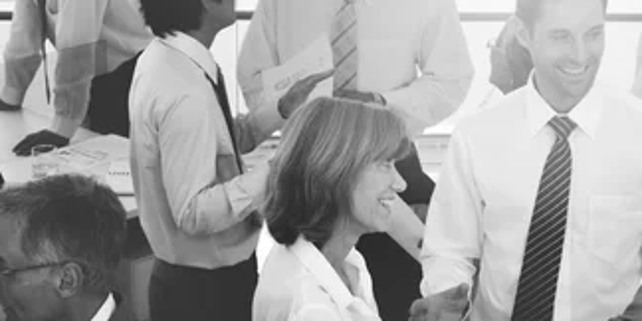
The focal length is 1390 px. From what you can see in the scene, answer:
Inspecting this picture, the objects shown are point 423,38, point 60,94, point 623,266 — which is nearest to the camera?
point 623,266

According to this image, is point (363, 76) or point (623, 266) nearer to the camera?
point (623, 266)

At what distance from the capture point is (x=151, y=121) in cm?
331

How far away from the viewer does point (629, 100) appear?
8.82 ft

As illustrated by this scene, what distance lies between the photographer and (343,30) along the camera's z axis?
3991mm

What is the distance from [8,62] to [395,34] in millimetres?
1958

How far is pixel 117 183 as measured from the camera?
428 centimetres

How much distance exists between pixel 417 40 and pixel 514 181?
140 cm

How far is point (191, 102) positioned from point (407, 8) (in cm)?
94

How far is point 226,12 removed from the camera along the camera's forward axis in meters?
3.42

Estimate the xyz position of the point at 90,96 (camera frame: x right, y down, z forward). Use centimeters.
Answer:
(-81, -23, 495)

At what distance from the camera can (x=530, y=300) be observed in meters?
2.66

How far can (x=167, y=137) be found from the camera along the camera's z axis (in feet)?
10.8

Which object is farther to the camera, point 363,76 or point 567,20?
point 363,76

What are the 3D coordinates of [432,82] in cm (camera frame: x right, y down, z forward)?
(32, -22, 399)

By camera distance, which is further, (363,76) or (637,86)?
(363,76)

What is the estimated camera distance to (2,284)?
93.4 inches

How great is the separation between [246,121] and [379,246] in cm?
53

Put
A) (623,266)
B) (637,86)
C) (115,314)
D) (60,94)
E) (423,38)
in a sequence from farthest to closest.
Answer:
(60,94), (423,38), (637,86), (623,266), (115,314)

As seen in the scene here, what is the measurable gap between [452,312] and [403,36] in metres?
1.50

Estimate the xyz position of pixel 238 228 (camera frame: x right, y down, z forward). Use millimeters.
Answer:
(-204, 170, 3478)

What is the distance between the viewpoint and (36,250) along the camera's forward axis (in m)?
2.35

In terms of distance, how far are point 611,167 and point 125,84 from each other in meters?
2.58
